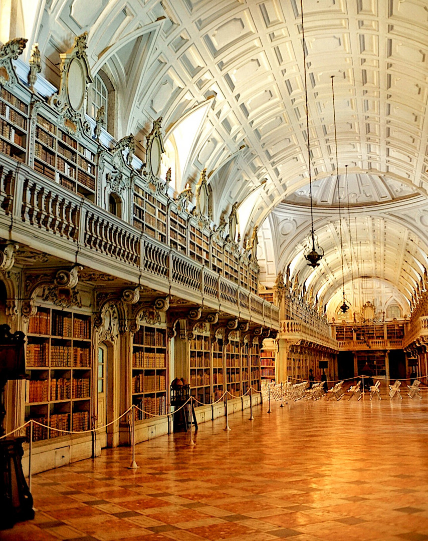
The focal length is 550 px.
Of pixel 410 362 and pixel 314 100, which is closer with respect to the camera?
pixel 314 100

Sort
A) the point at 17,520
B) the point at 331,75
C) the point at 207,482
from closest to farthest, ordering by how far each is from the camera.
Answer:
1. the point at 17,520
2. the point at 207,482
3. the point at 331,75

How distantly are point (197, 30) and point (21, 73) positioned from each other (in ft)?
20.1

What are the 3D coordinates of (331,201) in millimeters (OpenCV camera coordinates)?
(6663, -3907, 31344)

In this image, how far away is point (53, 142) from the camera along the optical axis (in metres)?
9.84

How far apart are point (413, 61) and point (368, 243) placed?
25160 mm

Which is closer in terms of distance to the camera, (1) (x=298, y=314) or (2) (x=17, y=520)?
(2) (x=17, y=520)

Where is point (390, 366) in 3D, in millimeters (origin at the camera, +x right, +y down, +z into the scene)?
(18854, 10243, 59000)

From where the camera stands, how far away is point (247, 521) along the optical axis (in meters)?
5.60

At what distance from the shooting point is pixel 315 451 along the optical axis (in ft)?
34.2

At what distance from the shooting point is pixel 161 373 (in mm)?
14414

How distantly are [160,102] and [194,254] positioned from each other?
476cm

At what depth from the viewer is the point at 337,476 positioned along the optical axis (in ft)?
26.1

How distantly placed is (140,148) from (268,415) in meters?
10.0

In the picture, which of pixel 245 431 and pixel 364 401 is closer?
pixel 245 431

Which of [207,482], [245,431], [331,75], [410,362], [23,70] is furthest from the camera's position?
[410,362]

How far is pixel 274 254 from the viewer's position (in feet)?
99.3

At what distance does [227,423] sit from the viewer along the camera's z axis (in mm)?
13914

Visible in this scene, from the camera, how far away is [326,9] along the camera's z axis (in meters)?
14.2

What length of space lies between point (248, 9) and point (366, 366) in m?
22.8

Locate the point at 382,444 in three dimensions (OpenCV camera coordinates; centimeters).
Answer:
(343, 354, 1127)

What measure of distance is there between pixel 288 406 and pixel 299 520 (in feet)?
58.0

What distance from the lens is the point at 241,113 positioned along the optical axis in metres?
17.8
